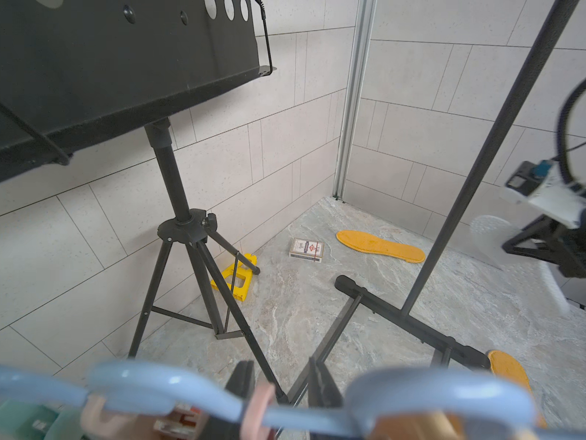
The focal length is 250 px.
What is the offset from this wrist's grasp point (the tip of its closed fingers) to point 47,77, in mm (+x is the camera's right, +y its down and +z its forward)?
(-141, -133, 49)

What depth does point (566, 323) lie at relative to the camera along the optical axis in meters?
0.554

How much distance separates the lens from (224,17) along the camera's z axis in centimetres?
29.1

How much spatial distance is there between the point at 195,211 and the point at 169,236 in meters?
0.048

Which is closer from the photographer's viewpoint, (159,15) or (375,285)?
(159,15)

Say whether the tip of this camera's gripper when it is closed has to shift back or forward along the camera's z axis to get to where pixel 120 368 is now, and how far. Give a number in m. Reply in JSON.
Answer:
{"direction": "back", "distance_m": 0.022}

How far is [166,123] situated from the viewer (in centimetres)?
25.6

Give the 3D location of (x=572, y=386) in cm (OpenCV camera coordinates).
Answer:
(51.1, 28.5, 45.6)

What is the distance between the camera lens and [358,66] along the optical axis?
734mm

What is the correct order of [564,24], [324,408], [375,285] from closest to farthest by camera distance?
[324,408]
[564,24]
[375,285]

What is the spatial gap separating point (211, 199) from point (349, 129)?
1.766 ft

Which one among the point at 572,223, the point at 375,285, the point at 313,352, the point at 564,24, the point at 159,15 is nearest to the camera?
the point at 159,15

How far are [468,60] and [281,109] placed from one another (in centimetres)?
45.0

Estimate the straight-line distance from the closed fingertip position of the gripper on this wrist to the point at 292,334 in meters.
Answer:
0.447

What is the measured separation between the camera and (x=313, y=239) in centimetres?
73.8

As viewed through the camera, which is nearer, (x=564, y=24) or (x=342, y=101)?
(x=564, y=24)

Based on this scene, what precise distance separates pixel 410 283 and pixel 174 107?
24.42 inches

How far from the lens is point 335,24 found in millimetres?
621

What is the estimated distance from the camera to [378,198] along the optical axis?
35.29 inches

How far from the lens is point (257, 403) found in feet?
0.218

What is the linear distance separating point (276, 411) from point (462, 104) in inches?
30.82

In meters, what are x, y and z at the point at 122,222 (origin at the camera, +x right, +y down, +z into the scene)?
(-0.281, 0.005, 0.393)

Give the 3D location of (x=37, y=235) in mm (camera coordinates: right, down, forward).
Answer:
(-343, 19, 315)

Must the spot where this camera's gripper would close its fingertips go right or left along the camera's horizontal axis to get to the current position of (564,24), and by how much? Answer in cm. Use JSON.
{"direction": "right", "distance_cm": 24.6}

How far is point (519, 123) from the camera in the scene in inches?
23.40

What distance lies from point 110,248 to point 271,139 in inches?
15.35

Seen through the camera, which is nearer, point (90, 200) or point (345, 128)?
point (90, 200)
